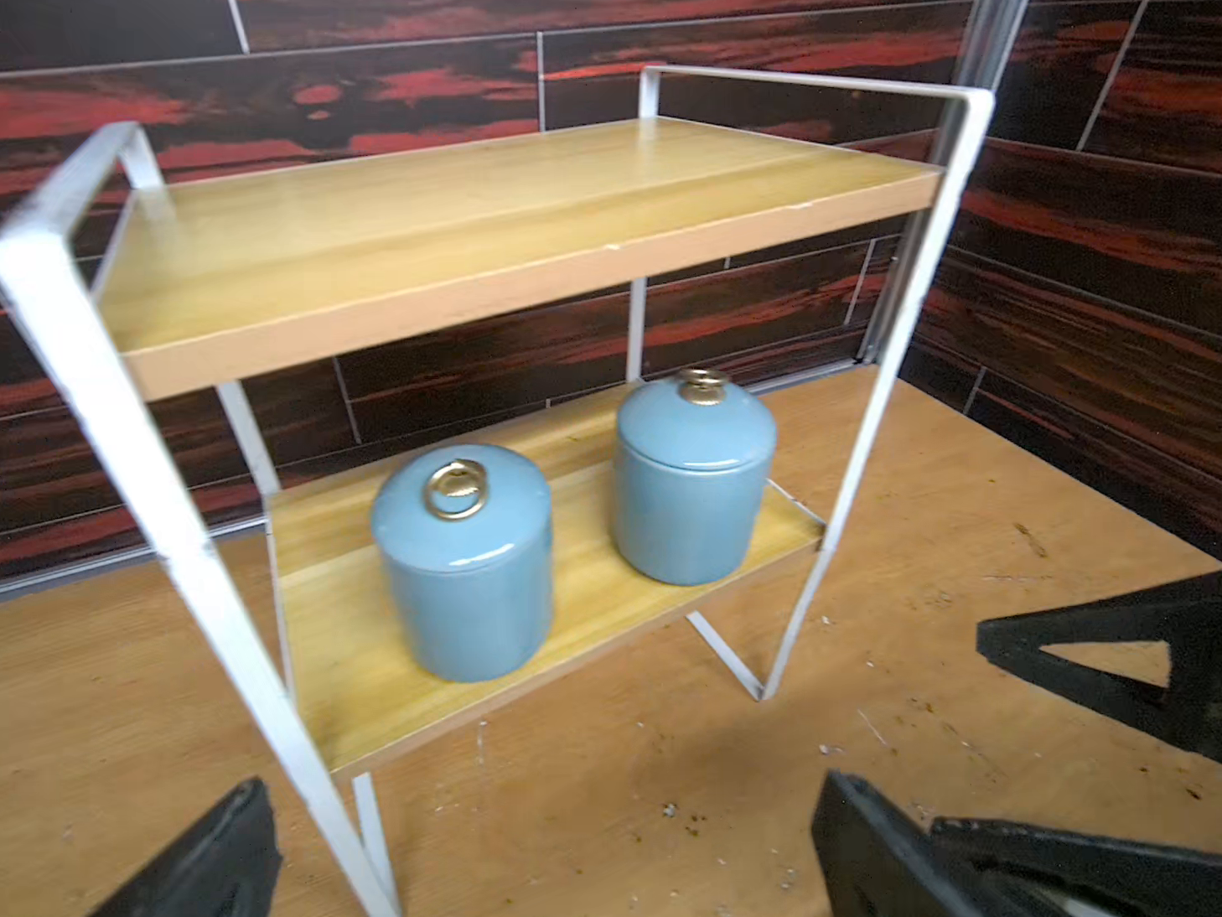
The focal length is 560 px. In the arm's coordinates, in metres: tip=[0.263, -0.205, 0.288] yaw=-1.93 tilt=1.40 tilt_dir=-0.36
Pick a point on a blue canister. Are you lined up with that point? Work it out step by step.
Blue canister: at (695, 448)
Going straight down, the gripper lands: below the image
Error right in the image ~ 0.067 m
Error up in the image ~ 0.160 m
Image right, in the arm's axes = (cos(yaw), sin(yaw)) = (cos(-1.93), sin(-1.93)) = (-0.352, -0.936)
Image up, in the arm's axes = (-sin(yaw), cos(yaw)) = (0.936, -0.352)
Move = error right * image right + error up * image up = 0.067 * (-0.352, -0.936) + 0.160 * (0.936, -0.352) = (0.126, -0.119) m
Target = tip + move = (0.263, -0.205) + (0.126, -0.119) = (0.389, -0.324) m
Distance to move = sqrt(0.126**2 + (-0.119)**2) = 0.173 m
Lined up (within 0.02 m)? 0.173 >= 0.02, so no
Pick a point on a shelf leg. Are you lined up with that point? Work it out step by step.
Shelf leg: at (722, 644)
Going straight down, the gripper lands: below the image
Error right in the image ~ 0.140 m
Error up in the image ~ 0.246 m
Image right, in the arm's axes = (cos(yaw), sin(yaw)) = (cos(-1.93), sin(-1.93)) = (-0.352, -0.936)
Image up, in the arm's axes = (-sin(yaw), cos(yaw)) = (0.936, -0.352)
Move = error right * image right + error up * image up = 0.140 * (-0.352, -0.936) + 0.246 * (0.936, -0.352) = (0.181, -0.218) m
Target = tip + move = (0.263, -0.205) + (0.181, -0.218) = (0.444, -0.423) m
Distance to move = sqrt(0.181**2 + (-0.218)**2) = 0.283 m
Lined up (within 0.02 m)? 0.283 >= 0.02, so no
